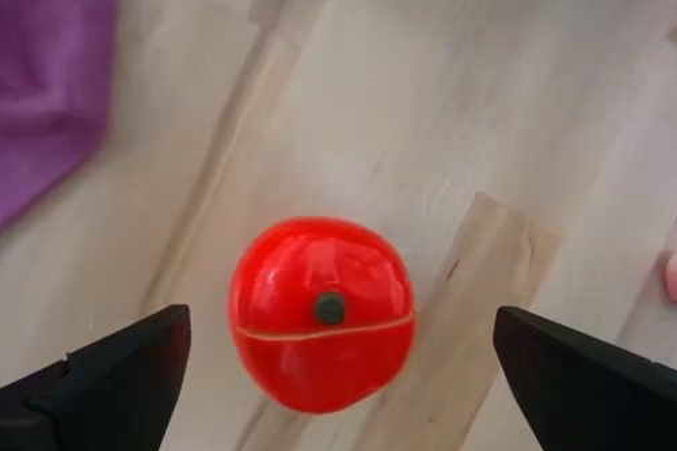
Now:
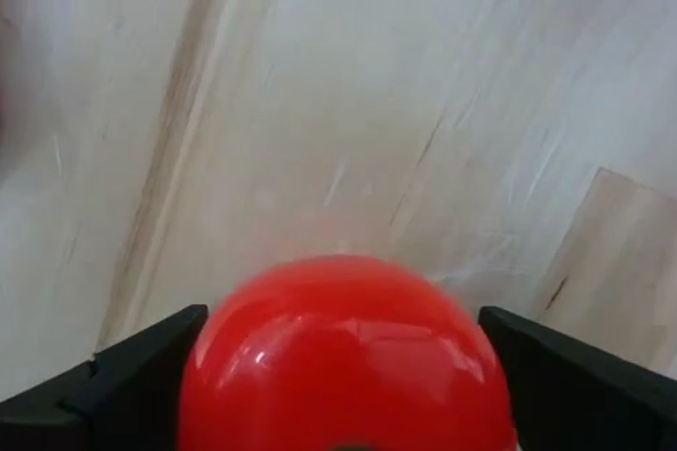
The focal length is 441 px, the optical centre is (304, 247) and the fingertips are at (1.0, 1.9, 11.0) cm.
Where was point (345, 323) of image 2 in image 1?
[329, 238]
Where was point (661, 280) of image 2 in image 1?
[515, 265]
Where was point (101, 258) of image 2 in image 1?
[158, 228]
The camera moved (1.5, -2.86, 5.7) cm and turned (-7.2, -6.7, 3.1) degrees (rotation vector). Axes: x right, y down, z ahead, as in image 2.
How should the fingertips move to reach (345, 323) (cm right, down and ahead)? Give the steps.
In image 1: (329, 238)
Lens distortion: small
With the camera's turn undone = (329, 238) rotated by (7.2, 6.7, -3.1) degrees = (380, 179)
Shift in y = 179 - 323 = -144 px
Pixels from centre = 179 - 247 = -68 px
Depth = (focal length · move down - pixels from centre · move ahead) / shift = (441 · (-2.86) - (-68) · 5.7) / (-144) = (-1261.26 - (-387.6)) / (-144) = -873.66 / (-144) = 6.1 cm
Right of the camera = (x - centre x) · depth / focal length = (345 - 304) · 6.1 / 441 = 0.6 cm
Down from the camera = (y - centre y) · depth / focal length = (323 - 247) · 6.1 / 441 = 1.1 cm
Offset = (right, down, depth) - fingertips = (0.6, 1.1, 6.1) - (1.0, 1.9, 11.0) = (-0.4, -0.8, -4.9) cm
Between the fingers? no
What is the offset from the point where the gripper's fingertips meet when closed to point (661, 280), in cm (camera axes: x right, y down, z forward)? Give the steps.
In image 1: (515, 265)
Lens distortion: small
With the camera's turn undone = (515, 265) rotated by (7.2, 6.7, -3.1) degrees = (583, 195)
Shift in y = 195 - 280 = -85 px
Pixels from centre = 195 - 247 = -52 px
Depth = (focal length · move down - pixels from centre · move ahead) / shift = (441 · (-2.86) - (-52) · 5.7) / (-85) = (-1261.26 - (-296.4)) / (-85) = -964.86 / (-85) = 11.4 cm
Right of the camera ≈ 9.4 cm
Down from the camera ≈ 0.9 cm
Offset = (right, down, depth) - fingertips = (9.4, 0.9, 11.4) - (1.0, 1.9, 11.0) = (8.4, -1.0, 0.4) cm
Between the fingers? no
